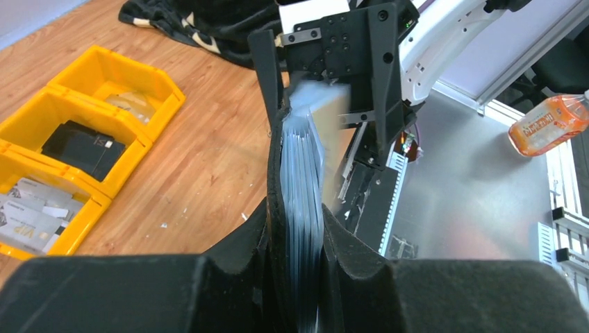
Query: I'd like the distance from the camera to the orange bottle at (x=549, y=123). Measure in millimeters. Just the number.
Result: 704
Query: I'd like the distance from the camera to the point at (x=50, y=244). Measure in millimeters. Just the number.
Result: 432
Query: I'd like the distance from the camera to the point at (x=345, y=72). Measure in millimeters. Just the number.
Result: 257
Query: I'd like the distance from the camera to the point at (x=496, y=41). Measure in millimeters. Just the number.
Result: 734
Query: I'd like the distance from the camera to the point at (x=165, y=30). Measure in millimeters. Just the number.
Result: 702
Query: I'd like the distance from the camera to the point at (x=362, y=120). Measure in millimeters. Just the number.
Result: 272
